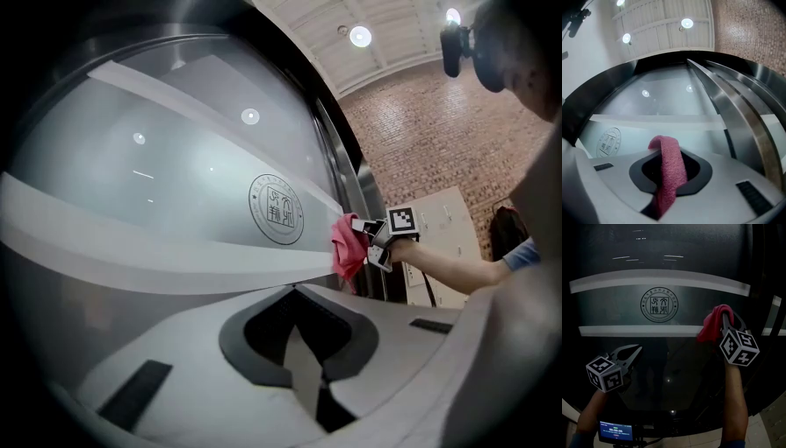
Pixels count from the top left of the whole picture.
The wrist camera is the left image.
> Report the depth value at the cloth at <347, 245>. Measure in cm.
31.3 centimeters
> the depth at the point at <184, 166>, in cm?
11.1 centimeters
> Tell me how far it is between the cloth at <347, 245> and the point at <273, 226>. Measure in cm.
21.7 centimeters
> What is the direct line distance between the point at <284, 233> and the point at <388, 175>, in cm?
226.8 centimeters
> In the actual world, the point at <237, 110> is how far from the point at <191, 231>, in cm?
23.4 centimeters
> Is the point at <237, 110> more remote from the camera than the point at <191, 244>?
Yes
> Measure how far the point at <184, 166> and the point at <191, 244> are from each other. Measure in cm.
8.2 centimeters
